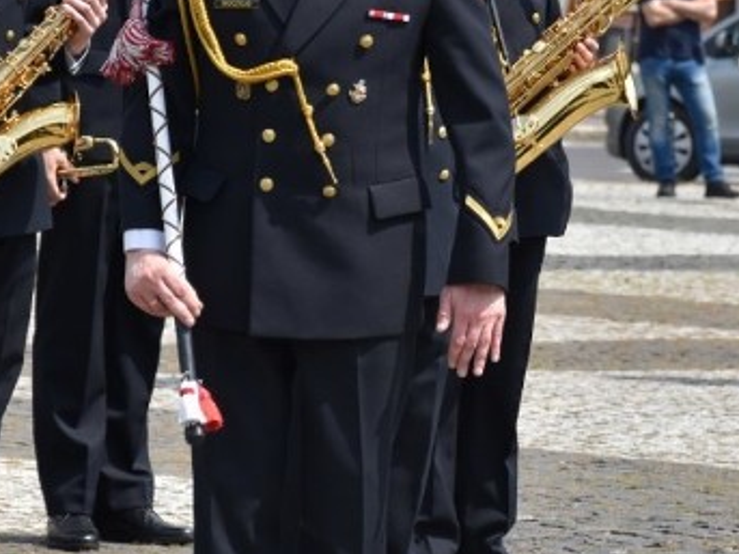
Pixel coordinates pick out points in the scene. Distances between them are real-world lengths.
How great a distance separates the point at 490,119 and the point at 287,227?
0.53 metres

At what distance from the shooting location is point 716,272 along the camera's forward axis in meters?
31.6

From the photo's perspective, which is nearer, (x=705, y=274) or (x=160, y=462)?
(x=160, y=462)

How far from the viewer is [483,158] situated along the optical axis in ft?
37.8

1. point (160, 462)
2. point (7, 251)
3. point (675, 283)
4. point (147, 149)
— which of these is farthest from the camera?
point (675, 283)

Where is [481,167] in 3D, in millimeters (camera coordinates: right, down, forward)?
(225, -220, 11526)

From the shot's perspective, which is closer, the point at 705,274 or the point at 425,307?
the point at 425,307

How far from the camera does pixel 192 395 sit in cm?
1101

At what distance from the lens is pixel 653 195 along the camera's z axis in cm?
4180

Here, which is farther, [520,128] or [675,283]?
[675,283]

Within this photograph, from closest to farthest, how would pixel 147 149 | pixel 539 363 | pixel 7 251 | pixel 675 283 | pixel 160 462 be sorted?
pixel 147 149
pixel 7 251
pixel 160 462
pixel 539 363
pixel 675 283

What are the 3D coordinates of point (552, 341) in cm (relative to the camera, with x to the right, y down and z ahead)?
(82, 29, 2565)

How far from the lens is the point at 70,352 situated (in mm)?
16490

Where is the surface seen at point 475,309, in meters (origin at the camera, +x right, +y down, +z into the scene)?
(0.21, 0.06, 11.47)

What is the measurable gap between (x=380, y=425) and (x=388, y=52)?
2.46 feet

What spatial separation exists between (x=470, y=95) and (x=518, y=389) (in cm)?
421

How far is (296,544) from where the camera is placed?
11.5 m

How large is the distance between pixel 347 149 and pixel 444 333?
128 cm

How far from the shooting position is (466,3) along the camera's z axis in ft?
37.9

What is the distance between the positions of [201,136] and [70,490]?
4997 mm

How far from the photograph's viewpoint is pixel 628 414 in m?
21.5

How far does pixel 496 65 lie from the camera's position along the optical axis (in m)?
11.6

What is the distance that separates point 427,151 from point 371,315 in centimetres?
40
